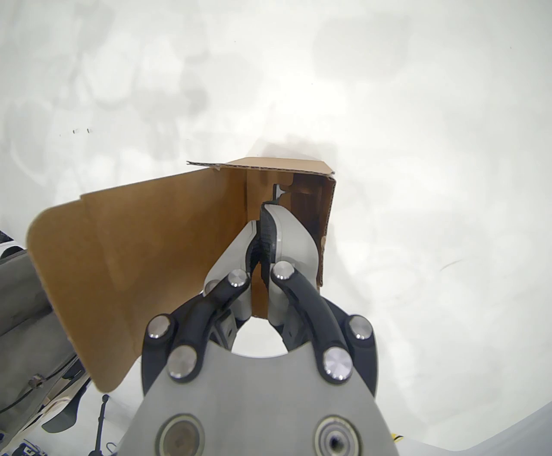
Query: What is the distance between the camera and the carton seen at 142,249 (millimetres)? Number only.
Result: 90
Query: From this vantage point, how far off is the spot at pixel 368,222 (millimetres)? Number only.
Result: 207
Query: Give me the range from the camera to the spot at pixel 102,339. I need it in millimetres. Number only.
Result: 77
